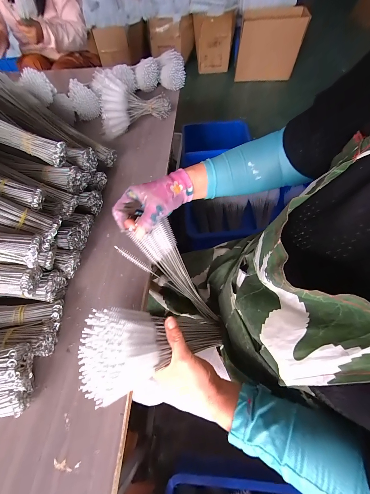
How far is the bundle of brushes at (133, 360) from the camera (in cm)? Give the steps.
Opposite edges: (84, 396), (217, 324)
Actual size ≈ 21.4 cm
Apparent size = √((217 − 84)² + (396 − 324)²) = 151 px
Focal length ≈ 220 px
Depth = focal length × actual size / apparent size = 220 × 21.4 / 151 = 31.2 cm
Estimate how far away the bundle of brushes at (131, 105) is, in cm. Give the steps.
Opposite edges: (100, 104), (171, 105)
Actual size ≈ 20.0 cm
Apparent size = √((171 − 100)² + (105 − 104)²) = 71 px
Depth = focal length × actual size / apparent size = 220 × 20.0 / 71 = 62.0 cm
